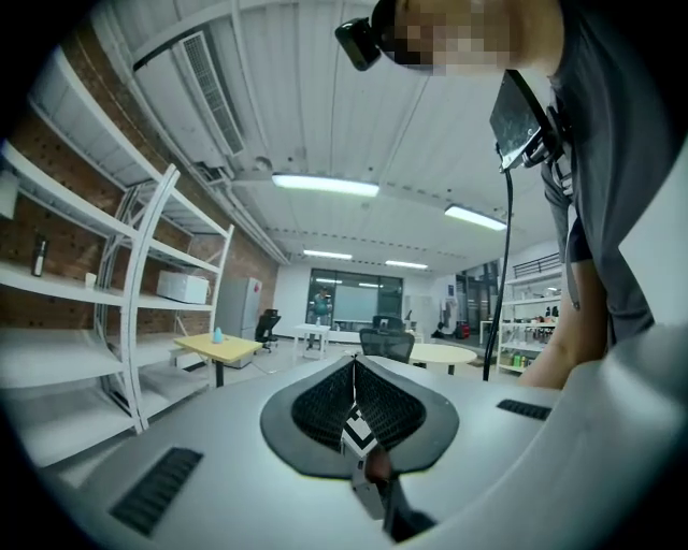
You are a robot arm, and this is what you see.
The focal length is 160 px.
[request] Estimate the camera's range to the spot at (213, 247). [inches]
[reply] 91in
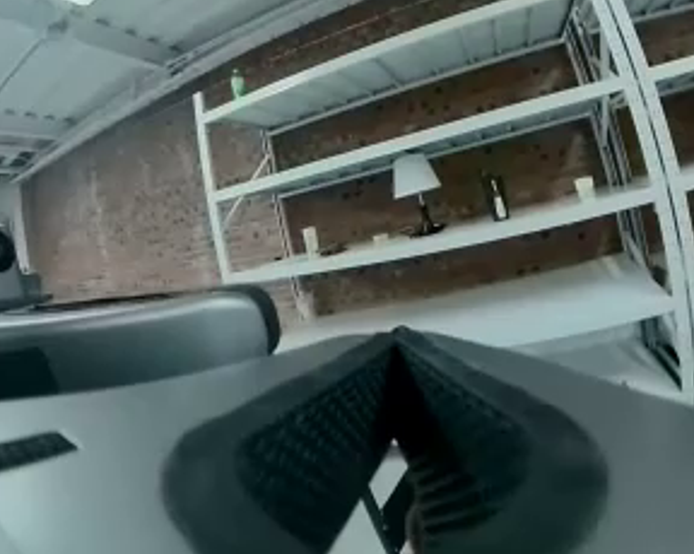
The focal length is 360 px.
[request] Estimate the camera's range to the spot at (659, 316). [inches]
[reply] 66in
